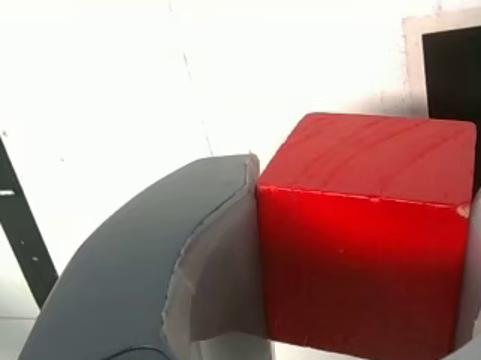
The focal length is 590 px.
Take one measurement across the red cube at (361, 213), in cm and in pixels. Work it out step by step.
Real size ≈ 5.2 cm
Endpoints: (349, 353), (371, 115)
Apparent size = √((371 − 349)² + (353 − 115)²) = 239 px
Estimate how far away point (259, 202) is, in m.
0.110
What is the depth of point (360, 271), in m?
0.109
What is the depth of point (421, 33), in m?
0.177
